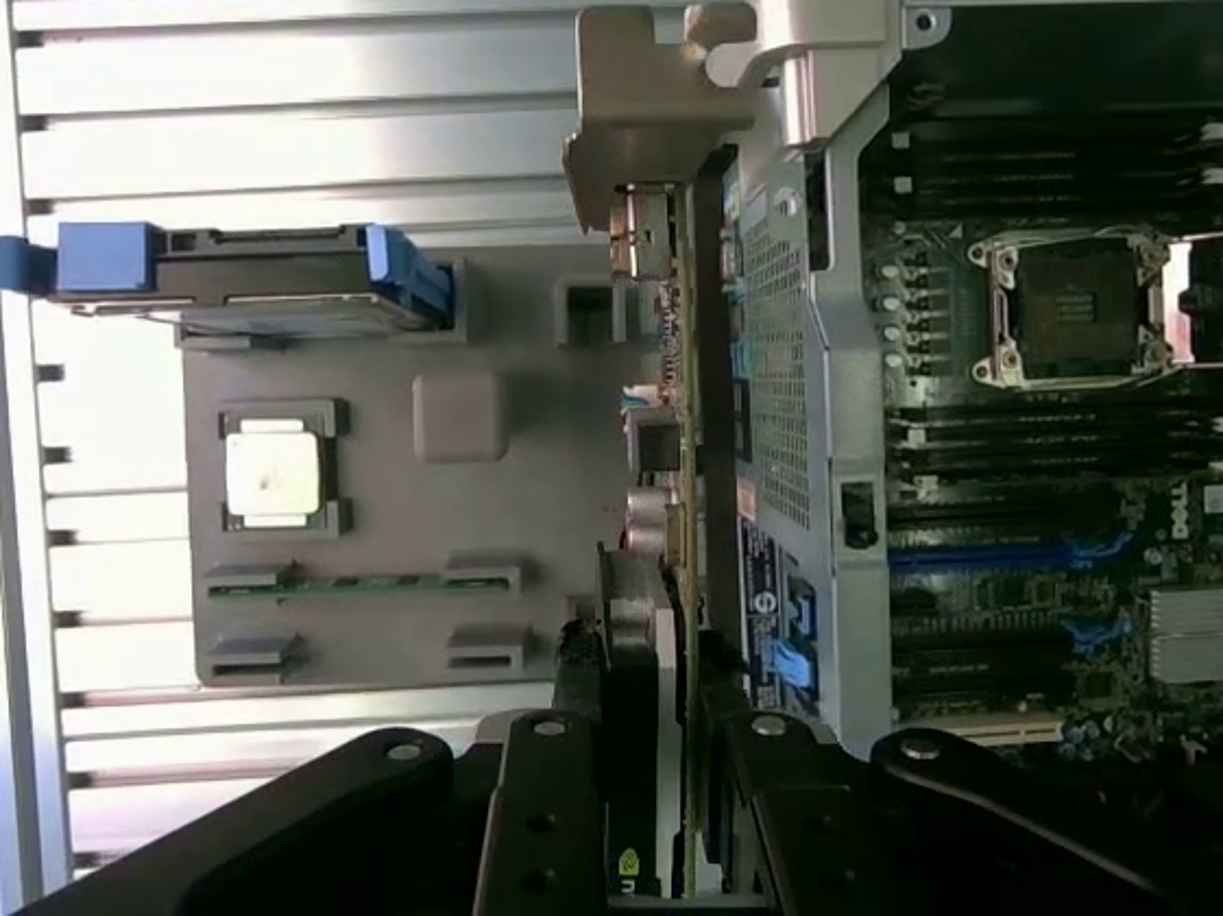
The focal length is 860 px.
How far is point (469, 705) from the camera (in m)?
0.424
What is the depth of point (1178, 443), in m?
0.408
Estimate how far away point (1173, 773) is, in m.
0.400
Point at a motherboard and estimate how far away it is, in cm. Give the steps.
Location: (1086, 284)
Opposite edges: (1084, 121), (1084, 757)
Span in the image = 757 − 121 = 636 px
Actual span ≈ 30.4 cm
Distance from the camera = focal length × actual span ÷ span in the image = 860 × 30.4 ÷ 636 = 41.1 cm
